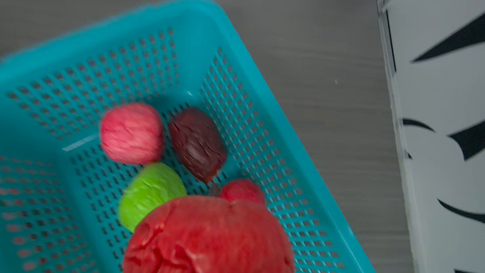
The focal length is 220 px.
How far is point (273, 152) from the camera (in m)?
0.213
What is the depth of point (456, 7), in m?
0.322
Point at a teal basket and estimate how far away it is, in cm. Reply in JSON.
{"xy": [38, 183], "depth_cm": 22.4}
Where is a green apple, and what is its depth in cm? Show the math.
Location: (157, 186)
Edges: (118, 213), (176, 173)
Apparent span = √((176 − 118)² + (213 − 173)²) = 70 px
Real span ≈ 6.3 cm
Distance from the camera = focal length × real span ÷ apparent span = 220 × 6.3 ÷ 70 = 19.8 cm
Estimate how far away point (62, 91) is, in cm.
20.6
